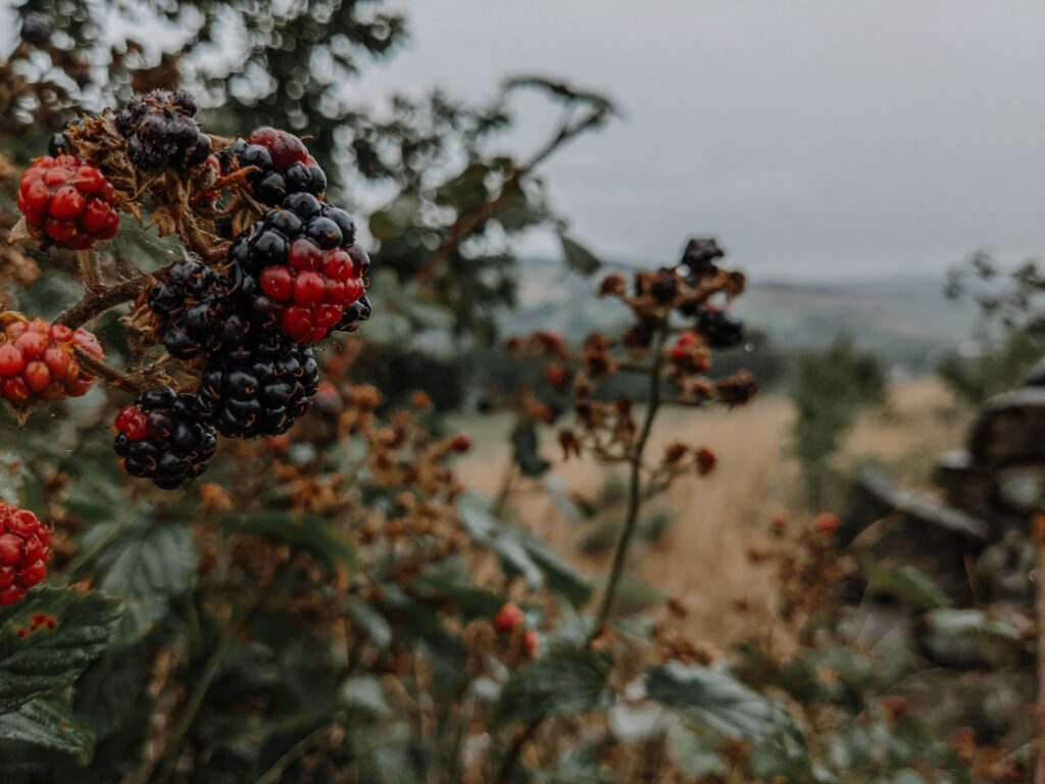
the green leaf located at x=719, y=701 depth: 29.1 centimeters
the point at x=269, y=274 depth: 17.2 centimeters
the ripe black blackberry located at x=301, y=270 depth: 17.4 centimeters
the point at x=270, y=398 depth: 17.9 centimeters
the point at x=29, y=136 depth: 30.2 centimeters
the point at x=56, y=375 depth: 17.3 centimeters
